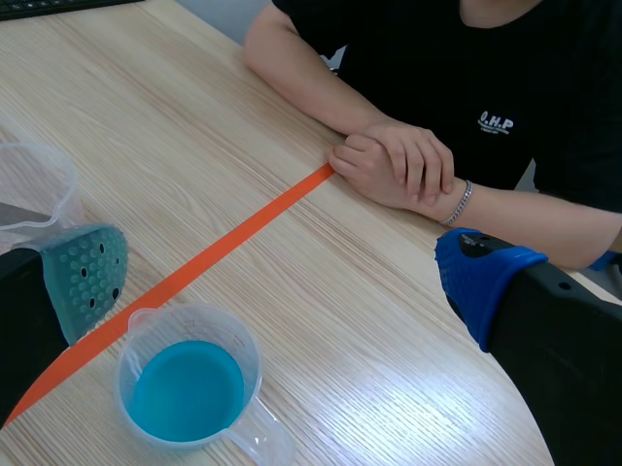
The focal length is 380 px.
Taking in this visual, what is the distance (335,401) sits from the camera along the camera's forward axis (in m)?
0.343

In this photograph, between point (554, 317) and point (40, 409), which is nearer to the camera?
point (554, 317)

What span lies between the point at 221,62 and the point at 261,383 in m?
0.519

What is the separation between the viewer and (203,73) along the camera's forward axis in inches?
23.53

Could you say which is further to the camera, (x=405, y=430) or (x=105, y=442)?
(x=405, y=430)

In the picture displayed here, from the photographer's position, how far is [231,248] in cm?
41.5

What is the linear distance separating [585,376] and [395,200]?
44.3 centimetres

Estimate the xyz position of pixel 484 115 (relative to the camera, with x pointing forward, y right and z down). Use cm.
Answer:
(56.6, 25.1, -17.4)

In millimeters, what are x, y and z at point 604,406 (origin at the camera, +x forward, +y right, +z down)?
(62, 48, 29)

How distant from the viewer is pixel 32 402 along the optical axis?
0.286 meters

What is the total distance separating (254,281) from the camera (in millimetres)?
397

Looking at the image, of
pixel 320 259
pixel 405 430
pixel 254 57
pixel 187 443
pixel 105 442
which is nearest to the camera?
pixel 187 443

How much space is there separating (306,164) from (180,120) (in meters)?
0.183

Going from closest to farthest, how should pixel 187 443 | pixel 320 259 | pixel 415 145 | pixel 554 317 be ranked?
1. pixel 554 317
2. pixel 187 443
3. pixel 320 259
4. pixel 415 145

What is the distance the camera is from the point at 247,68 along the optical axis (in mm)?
636

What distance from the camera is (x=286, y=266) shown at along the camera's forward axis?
0.418 metres

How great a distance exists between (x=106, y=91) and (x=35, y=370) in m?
0.539

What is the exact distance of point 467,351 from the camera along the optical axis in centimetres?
40.7

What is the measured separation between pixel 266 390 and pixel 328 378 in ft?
0.192

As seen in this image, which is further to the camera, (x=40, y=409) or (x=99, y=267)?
(x=40, y=409)

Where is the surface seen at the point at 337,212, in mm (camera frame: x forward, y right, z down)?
(487, 27, -24)

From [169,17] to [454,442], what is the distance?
76.7 cm

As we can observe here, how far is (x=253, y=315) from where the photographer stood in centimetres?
37.4
